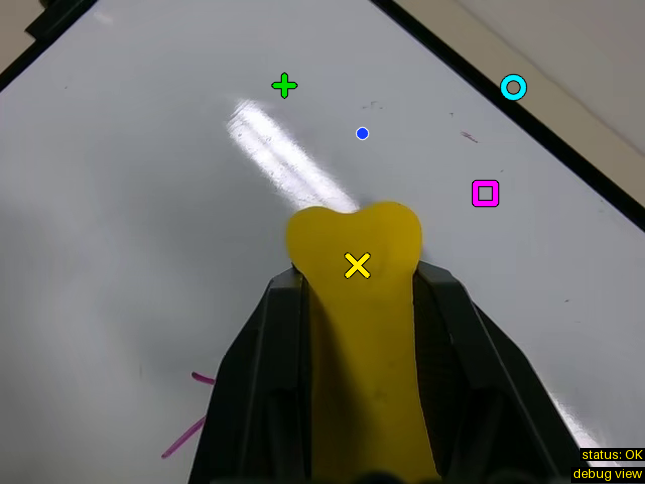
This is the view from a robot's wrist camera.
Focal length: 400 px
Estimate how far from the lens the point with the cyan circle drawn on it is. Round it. approx. 12 centimeters
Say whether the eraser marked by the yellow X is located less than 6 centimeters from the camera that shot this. no
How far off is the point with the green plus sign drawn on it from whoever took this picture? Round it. approx. 13 centimeters
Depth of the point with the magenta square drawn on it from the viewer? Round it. approx. 12 centimeters
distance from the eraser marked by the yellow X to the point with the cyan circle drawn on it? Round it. approx. 8 centimeters
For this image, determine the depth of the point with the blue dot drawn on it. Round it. approx. 12 centimeters
